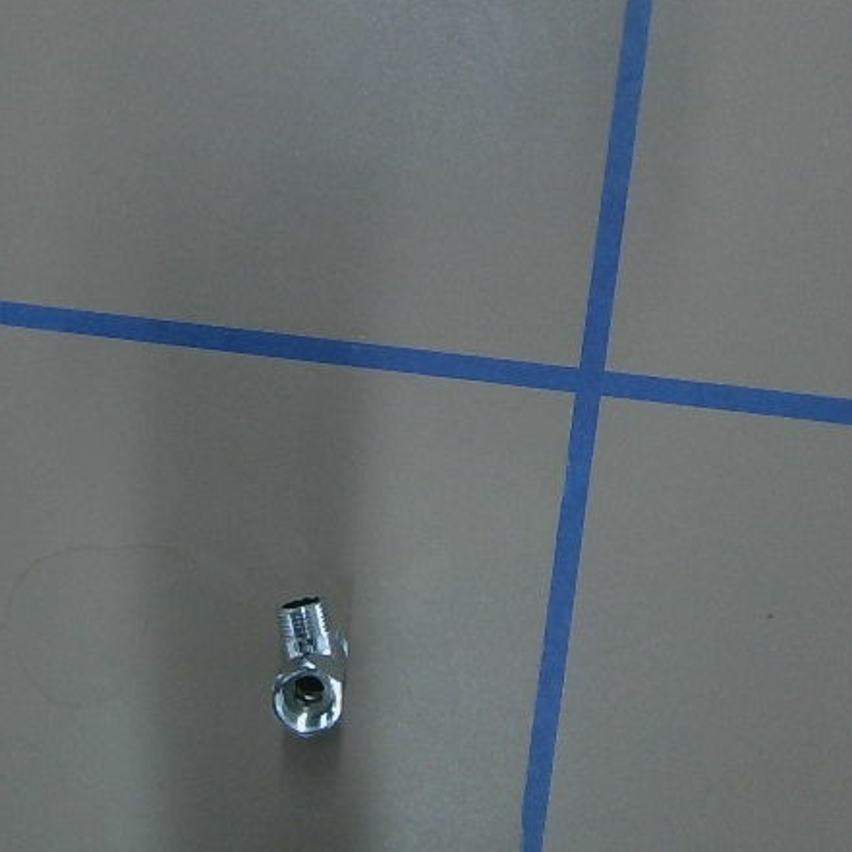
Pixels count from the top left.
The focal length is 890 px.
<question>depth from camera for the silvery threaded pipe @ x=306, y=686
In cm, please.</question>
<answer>33.1 cm.</answer>
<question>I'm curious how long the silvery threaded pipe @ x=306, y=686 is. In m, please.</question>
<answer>0.048 m.</answer>
